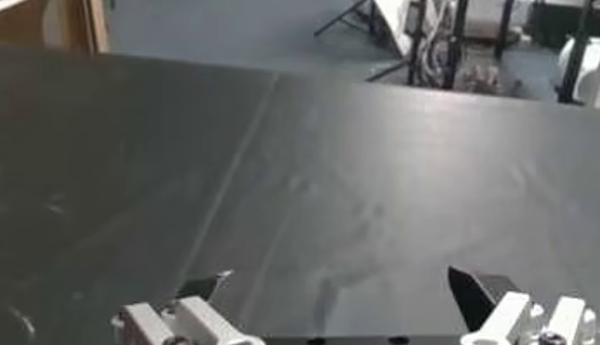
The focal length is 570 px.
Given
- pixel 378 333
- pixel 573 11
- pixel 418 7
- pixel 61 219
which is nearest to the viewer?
pixel 378 333

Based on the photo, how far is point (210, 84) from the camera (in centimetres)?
60.7

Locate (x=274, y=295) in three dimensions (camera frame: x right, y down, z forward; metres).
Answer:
(-0.015, 0.072, 0.342)

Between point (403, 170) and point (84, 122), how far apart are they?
0.287 metres

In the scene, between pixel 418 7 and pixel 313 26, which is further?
pixel 313 26

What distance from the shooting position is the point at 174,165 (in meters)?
0.465

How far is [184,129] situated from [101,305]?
22.2 centimetres

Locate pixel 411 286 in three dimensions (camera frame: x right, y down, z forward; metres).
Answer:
(0.070, 0.071, 0.356)

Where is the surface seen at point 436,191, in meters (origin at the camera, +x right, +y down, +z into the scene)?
(0.108, 0.015, 0.452)

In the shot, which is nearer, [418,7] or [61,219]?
[61,219]

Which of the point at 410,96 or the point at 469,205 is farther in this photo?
the point at 410,96

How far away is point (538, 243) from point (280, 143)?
0.745 feet

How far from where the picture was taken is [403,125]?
1.807 feet

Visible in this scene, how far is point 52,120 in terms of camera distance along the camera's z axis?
51.7cm

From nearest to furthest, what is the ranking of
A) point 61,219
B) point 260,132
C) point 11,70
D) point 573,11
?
point 61,219, point 260,132, point 11,70, point 573,11

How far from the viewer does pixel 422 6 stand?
2.234m

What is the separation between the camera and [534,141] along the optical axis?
1.768 feet

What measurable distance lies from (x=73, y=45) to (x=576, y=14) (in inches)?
128.72

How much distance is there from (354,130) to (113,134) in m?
0.216

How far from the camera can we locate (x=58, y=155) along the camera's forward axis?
46.8 cm

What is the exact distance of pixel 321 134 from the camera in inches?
20.57

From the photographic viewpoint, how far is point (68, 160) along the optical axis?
0.461 metres

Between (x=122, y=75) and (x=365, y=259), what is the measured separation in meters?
0.372
